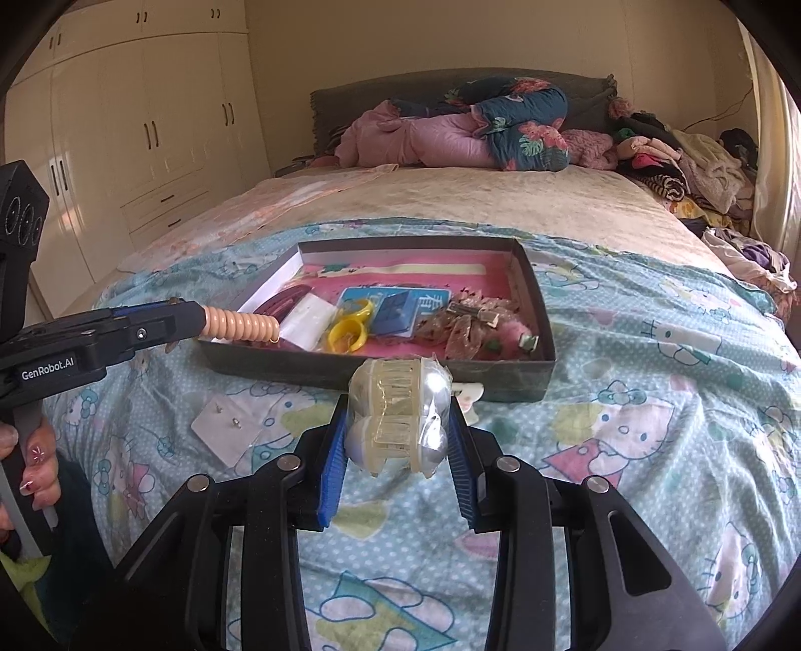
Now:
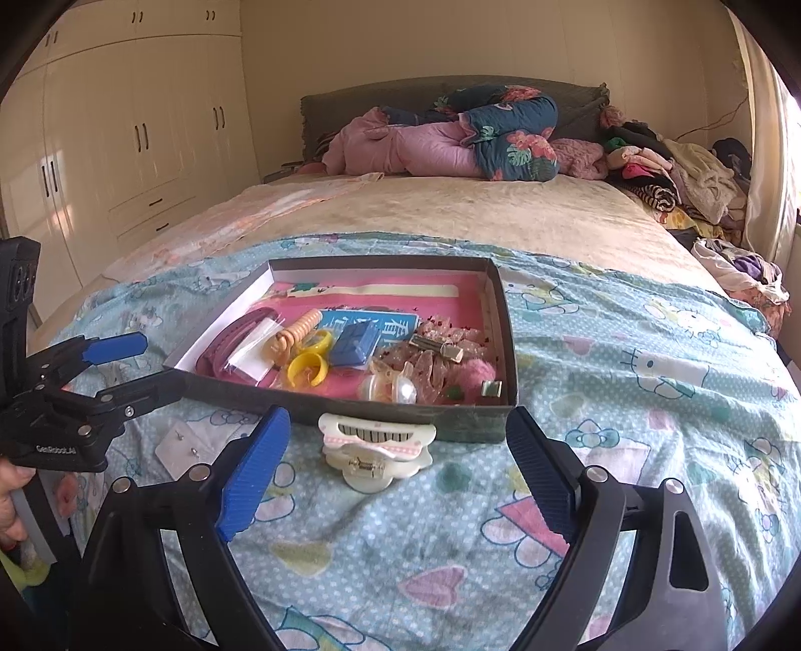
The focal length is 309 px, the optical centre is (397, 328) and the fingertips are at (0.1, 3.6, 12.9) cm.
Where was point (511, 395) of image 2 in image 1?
[548, 351]
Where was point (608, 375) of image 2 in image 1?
[632, 341]
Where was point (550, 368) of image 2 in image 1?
[580, 334]
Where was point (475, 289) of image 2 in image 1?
[501, 267]
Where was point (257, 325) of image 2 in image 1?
[298, 300]
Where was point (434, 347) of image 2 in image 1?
[471, 312]
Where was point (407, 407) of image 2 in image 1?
[454, 364]
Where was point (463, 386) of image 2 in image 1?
[502, 340]
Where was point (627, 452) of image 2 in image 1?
[654, 408]
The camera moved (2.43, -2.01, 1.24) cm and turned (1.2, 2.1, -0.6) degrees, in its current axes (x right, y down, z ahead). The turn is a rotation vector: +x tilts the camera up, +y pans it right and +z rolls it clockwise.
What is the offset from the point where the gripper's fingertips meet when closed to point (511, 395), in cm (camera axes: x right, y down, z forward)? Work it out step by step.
Match in image 1: (548, 351)
Lens distortion: too large to triangulate
Estimated depth ≈ 18.5 cm
Right of the camera ≈ 7.3 cm
Down from the camera ≈ 4.3 cm
From the fingertips = (right, down, depth) − fingertips = (7.3, 4.3, 18.5) − (0.1, 3.6, 12.9) = (7.2, 0.7, 5.6) cm
Between the fingers? no
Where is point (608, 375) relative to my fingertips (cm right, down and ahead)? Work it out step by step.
Match in image 1: (632, 341)
Lens distortion: too large to triangulate
Estimated depth ≈ 20.0 cm
Right of the camera ≈ 16.7 cm
Down from the camera ≈ 3.7 cm
From the fingertips = (right, down, depth) − fingertips = (16.7, 3.7, 20.0) − (0.1, 3.6, 12.9) = (16.6, 0.1, 7.1) cm
Between the fingers? no
